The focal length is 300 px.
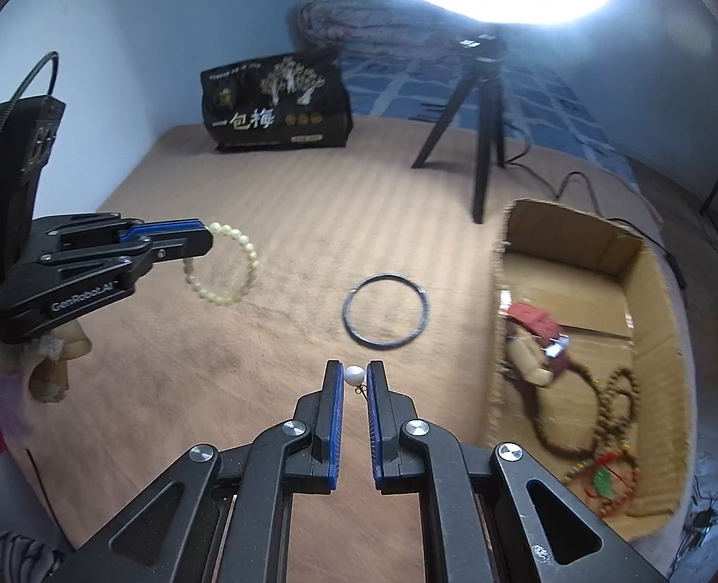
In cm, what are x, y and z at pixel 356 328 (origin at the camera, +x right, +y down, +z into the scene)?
(-0.2, 3.0, 24.4)

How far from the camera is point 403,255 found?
0.285 metres

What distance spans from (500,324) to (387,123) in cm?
40.8

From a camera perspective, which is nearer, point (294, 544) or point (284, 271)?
point (294, 544)

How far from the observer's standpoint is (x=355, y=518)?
0.529 feet

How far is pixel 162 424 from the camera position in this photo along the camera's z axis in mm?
203

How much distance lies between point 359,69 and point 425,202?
0.685 m

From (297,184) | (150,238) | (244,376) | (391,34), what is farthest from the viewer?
(391,34)

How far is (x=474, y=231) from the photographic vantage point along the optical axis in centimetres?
29.8

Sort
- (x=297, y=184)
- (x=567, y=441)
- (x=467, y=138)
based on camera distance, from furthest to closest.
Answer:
(x=467, y=138) → (x=297, y=184) → (x=567, y=441)

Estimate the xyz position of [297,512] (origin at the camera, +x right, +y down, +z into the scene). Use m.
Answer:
(-0.042, 0.153, 0.165)

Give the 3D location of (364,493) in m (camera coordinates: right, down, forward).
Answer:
(0.004, 0.137, 0.172)

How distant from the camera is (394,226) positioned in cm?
30.9

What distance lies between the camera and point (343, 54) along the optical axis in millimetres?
822

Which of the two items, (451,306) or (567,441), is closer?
(567,441)

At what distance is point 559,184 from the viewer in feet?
1.107

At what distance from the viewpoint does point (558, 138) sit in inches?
17.40

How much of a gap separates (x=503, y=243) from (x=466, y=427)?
136mm

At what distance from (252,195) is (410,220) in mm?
207

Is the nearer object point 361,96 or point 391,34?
point 361,96

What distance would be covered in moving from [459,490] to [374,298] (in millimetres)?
209

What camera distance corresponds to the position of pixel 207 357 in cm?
23.8

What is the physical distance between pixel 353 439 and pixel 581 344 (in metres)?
0.206
